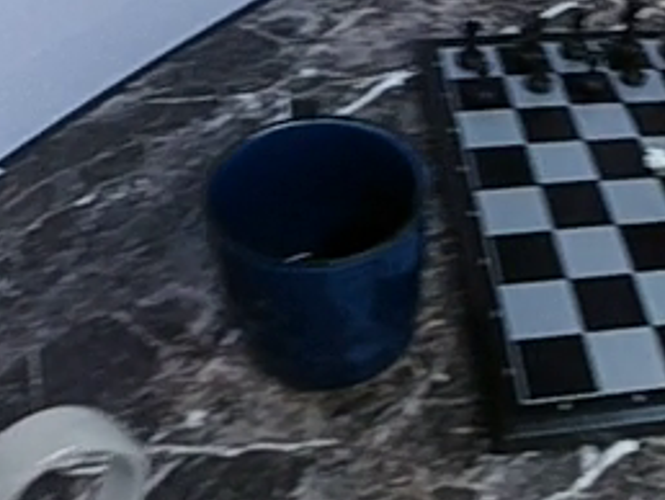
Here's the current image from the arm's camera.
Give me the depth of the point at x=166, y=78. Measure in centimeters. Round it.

It's 56 cm away.

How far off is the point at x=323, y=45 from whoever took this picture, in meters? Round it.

About 0.57 m from the camera.

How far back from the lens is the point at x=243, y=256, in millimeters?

323 mm.

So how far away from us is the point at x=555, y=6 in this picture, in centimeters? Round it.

Somewhere near 59 cm.

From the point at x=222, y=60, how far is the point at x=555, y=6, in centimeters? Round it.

I get 23 cm.

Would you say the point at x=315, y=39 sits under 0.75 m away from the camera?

yes

